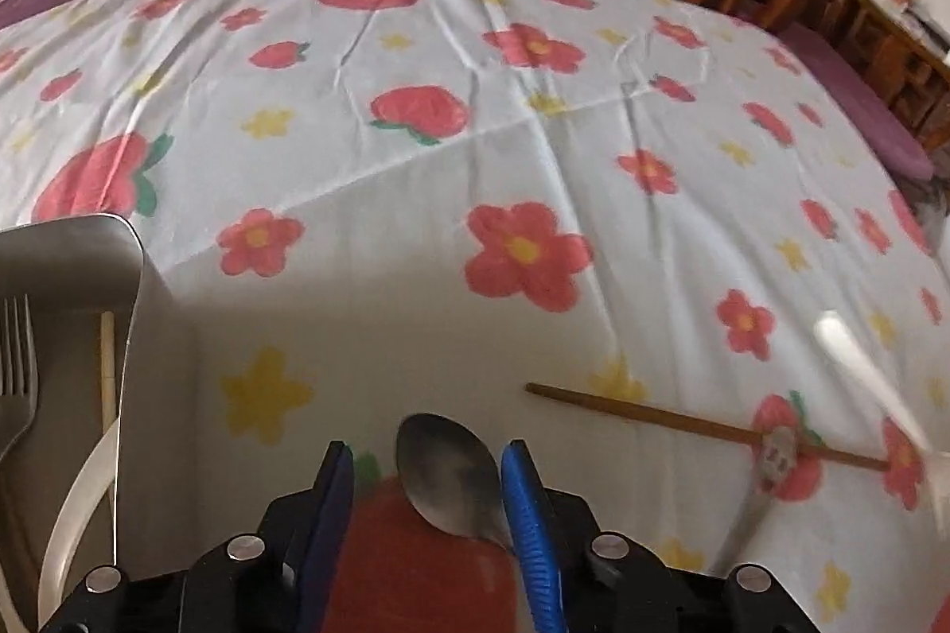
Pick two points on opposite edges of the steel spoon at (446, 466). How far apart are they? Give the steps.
Physical size: about 3.9 cm
Edge pixels: (437, 415), (460, 536)
Size in the image = sqrt((460 - 437)^2 + (536 - 415)^2) = 123 px
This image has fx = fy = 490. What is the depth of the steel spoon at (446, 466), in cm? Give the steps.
Depth = focal length * physical size / size in the image = 490 * 3.9 / 123 = 15.5 cm
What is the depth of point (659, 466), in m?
0.159
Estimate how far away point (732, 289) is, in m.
0.202
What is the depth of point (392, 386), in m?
0.166
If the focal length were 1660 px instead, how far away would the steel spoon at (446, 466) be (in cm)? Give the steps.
Depth = focal length * physical size / size in the image = 1660 * 3.9 / 123 = 52.6 cm
